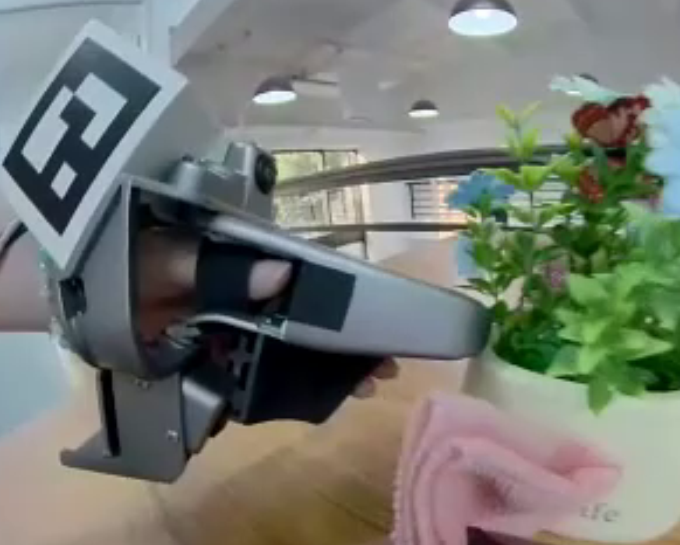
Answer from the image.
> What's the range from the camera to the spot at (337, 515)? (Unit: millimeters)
152 millimeters
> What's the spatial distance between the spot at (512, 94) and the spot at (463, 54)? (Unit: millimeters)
969 millimeters
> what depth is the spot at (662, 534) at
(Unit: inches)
3.2 inches
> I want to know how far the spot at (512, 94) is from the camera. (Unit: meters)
5.024 meters
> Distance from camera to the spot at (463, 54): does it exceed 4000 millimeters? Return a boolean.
true
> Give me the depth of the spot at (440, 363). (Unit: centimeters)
27.7 centimeters
